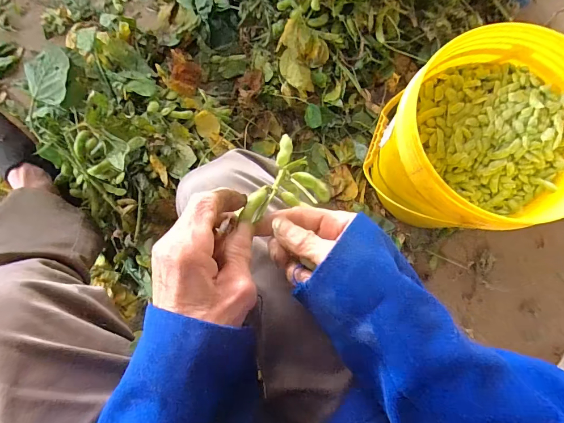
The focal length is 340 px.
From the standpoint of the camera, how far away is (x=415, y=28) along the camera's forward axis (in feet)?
2.067

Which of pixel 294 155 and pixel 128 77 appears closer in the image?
pixel 128 77

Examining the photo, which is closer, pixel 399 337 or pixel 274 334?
pixel 399 337

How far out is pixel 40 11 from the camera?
71.2cm

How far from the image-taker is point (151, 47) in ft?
2.203

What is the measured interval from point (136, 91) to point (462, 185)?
0.533m

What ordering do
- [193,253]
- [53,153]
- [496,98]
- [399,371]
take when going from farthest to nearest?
[53,153] → [496,98] → [399,371] → [193,253]

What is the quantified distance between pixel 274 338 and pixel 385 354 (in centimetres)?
12.0

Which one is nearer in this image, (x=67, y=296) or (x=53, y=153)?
(x=67, y=296)

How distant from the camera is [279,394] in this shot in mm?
328

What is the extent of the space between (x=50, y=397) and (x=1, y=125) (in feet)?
1.758

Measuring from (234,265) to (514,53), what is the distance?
49.8cm

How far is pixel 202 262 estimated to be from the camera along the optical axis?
0.214m

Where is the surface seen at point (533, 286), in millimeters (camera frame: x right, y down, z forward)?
(476, 141, 641)

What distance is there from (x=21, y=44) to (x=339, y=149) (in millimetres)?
694

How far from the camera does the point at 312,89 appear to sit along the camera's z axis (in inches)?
25.03

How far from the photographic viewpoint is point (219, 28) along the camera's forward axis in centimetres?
67.8

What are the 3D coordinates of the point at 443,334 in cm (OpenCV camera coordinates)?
(11.0, 8.4, 23.1)

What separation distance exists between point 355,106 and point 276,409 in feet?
1.689

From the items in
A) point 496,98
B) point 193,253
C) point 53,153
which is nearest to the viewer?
point 193,253

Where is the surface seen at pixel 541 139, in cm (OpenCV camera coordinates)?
(35.3, -9.8, 46.0)

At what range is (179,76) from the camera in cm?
58.4

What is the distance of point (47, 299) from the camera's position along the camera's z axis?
0.306 m
